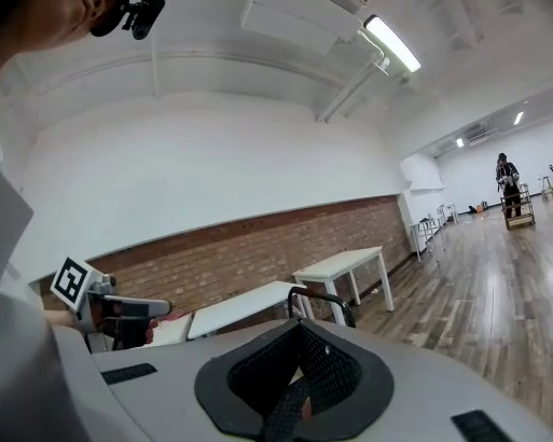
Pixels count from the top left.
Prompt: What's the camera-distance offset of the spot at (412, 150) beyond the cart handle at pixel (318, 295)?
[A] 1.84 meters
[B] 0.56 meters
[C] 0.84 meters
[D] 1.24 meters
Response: [A] 1.84 meters

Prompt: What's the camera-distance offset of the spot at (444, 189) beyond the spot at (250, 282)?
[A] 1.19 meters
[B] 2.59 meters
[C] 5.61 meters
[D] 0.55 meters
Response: [B] 2.59 meters

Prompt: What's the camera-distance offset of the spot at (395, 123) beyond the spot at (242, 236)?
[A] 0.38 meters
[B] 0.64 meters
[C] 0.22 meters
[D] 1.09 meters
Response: [D] 1.09 meters

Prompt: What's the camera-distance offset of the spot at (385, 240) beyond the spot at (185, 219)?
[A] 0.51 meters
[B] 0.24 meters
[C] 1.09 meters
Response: [C] 1.09 meters

